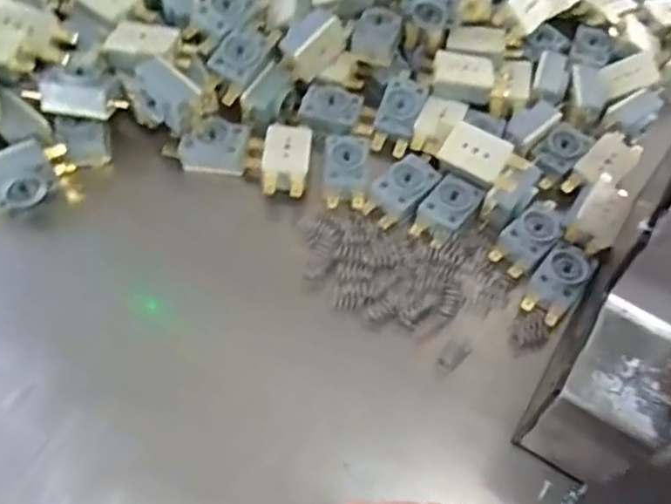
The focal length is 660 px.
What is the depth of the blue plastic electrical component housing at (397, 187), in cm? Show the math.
Edges: (430, 164), (378, 225)
True span: about 4.8 cm
Span in pixels = sqrt((430 - 378)^2 + (225 - 164)^2) = 80 px
Distance = focal length * true span / span in pixels = 660 * 4.8 / 80 = 39.6 cm
